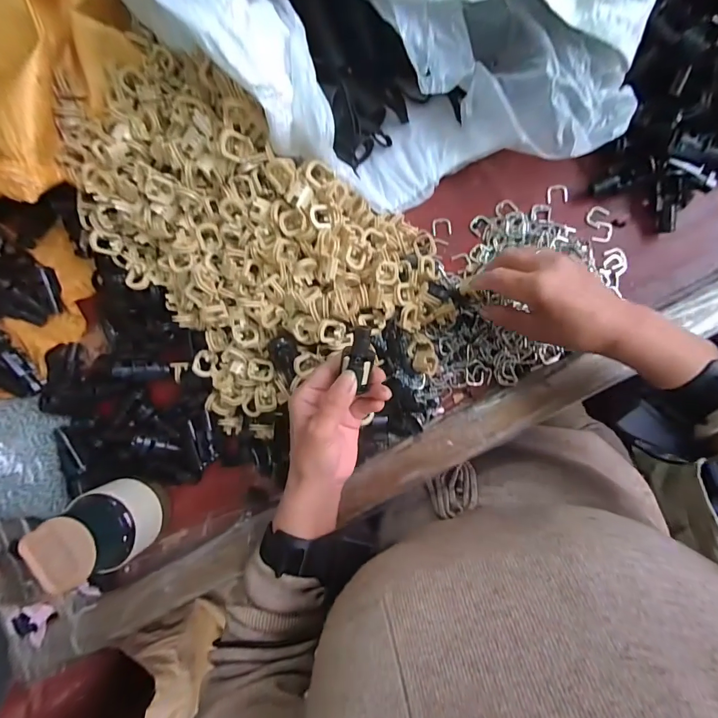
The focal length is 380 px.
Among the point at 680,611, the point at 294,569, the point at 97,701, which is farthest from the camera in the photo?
the point at 97,701

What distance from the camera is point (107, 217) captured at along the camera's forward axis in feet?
1.232

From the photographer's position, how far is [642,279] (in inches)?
14.71

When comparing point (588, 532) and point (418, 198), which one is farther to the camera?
point (418, 198)

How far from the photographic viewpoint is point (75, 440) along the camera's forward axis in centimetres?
40.4

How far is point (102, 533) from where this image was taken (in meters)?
0.362

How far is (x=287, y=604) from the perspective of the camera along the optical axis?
0.979ft

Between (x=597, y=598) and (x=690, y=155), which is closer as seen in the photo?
(x=597, y=598)

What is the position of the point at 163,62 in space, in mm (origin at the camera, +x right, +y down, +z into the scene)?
(-175, -265, 339)

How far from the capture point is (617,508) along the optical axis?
0.364 meters

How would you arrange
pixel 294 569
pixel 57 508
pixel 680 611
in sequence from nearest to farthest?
pixel 680 611 → pixel 294 569 → pixel 57 508

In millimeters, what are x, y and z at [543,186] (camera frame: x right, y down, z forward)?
(189, -177, 389)

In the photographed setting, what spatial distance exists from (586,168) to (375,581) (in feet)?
1.355

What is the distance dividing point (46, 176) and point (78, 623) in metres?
0.460

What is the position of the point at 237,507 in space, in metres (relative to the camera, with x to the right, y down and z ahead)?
(-0.136, 0.165, 0.423)

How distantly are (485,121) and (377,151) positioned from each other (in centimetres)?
10.9

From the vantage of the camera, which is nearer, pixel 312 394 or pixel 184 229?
pixel 312 394

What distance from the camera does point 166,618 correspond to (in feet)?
2.202

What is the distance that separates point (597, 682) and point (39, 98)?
534 mm

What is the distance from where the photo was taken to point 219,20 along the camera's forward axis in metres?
0.267

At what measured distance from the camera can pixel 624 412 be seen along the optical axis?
0.955 ft

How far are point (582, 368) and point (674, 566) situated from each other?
19.8 cm

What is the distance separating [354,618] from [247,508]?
0.751ft
